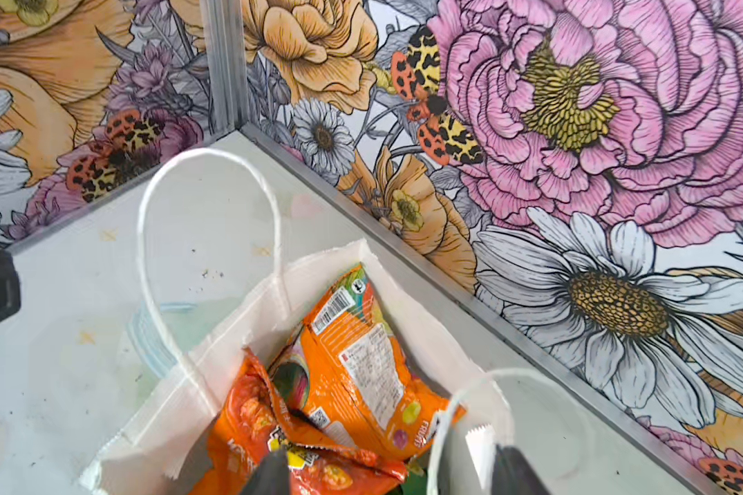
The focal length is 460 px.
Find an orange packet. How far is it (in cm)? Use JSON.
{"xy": [341, 376], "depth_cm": 31.6}
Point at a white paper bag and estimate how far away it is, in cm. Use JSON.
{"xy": [134, 480], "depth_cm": 24.7}
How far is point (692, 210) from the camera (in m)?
0.414
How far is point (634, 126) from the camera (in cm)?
41.2
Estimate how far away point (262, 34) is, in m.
0.678
